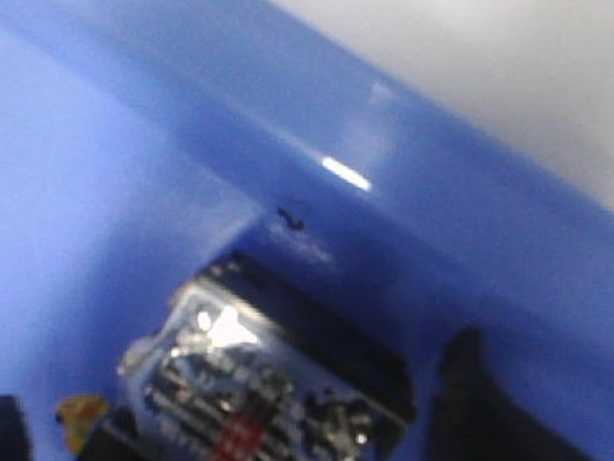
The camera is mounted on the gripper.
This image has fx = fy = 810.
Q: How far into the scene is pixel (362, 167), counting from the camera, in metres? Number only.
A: 0.103
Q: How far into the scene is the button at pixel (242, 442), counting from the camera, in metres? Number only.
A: 0.102
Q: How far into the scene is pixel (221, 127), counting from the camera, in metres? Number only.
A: 0.116
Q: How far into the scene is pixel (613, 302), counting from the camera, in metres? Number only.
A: 0.100
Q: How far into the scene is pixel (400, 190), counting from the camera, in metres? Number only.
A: 0.102
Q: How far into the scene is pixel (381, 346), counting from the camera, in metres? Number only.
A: 0.125
